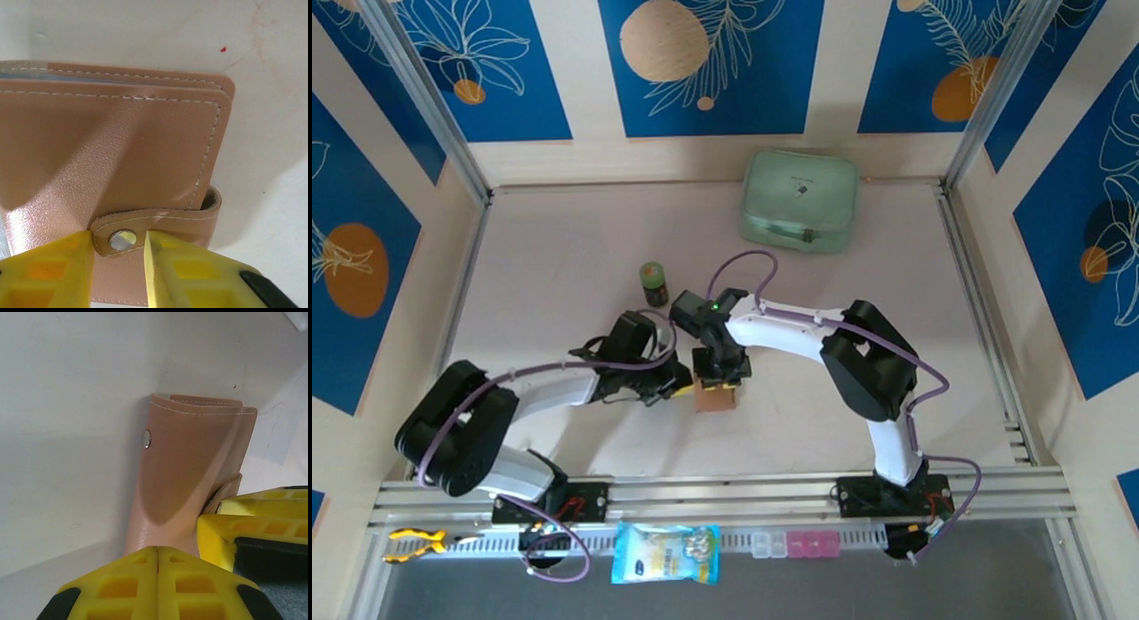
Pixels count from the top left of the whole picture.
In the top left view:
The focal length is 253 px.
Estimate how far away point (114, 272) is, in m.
0.101
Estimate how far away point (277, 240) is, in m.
0.109
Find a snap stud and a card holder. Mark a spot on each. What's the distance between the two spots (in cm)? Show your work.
Snap stud: pixel (122, 240), depth: about 8.8 cm
Card holder: pixel (99, 147), depth: about 7.2 cm
Offset in the image plane: about 3.3 cm
Depth offset = 8.8 - 7.2 = 1.6 cm
Distance = sqrt(offset in the image plane^2 + depth offset^2) = sqrt(3.3^2 + 1.6^2) = 3.7 cm
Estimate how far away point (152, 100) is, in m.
0.064
